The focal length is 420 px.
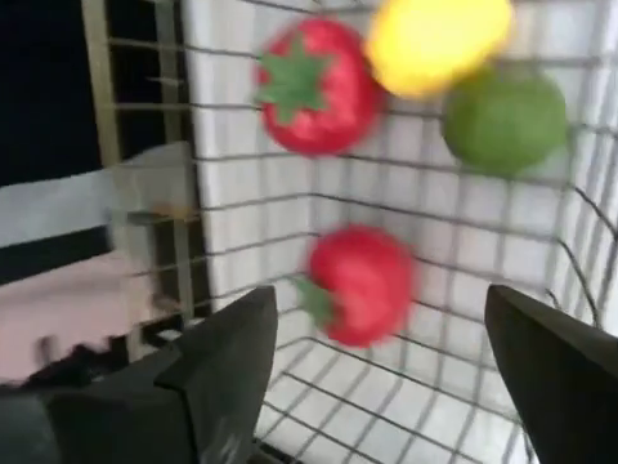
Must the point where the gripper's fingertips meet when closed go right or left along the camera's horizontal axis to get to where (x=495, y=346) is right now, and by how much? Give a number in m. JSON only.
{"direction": "right", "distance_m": 0.025}

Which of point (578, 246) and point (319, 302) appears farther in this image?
point (319, 302)

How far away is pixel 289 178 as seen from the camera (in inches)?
12.18

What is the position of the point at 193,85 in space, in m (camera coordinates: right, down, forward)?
(-0.093, -0.119, 0.348)

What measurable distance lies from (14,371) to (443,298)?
68.80 inches

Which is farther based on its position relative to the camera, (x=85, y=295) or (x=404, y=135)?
(x=85, y=295)

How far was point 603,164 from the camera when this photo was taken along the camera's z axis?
0.189m

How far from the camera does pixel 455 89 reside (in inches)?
8.23

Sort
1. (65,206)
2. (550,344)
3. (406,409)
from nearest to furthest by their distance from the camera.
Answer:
(550,344) < (406,409) < (65,206)

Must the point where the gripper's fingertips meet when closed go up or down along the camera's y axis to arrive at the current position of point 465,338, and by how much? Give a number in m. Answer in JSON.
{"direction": "down", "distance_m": 0.047}

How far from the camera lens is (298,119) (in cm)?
23.0

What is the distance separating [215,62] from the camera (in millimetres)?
329

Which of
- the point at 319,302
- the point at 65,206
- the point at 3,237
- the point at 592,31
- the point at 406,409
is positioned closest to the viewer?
the point at 592,31

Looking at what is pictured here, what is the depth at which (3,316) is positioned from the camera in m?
1.493

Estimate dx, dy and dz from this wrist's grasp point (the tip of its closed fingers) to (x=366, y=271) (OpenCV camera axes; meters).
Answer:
(0.012, 0.002, 0.124)

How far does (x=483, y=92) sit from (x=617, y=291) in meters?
0.122

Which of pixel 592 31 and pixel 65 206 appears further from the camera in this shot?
pixel 65 206

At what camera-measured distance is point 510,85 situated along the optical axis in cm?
19.0

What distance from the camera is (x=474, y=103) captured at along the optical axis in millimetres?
194

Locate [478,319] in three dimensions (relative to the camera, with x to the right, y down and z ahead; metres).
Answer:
(0.104, 0.053, 0.245)

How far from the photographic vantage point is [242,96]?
320mm

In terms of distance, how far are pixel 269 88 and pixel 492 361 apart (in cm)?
20.8

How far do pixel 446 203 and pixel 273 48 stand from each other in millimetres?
131

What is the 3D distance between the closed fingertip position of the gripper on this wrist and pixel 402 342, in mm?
188

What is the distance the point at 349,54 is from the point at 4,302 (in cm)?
168.5

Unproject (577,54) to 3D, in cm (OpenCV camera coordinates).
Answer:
(12.7, -8.4, 18.6)

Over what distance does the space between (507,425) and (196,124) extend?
1.058ft
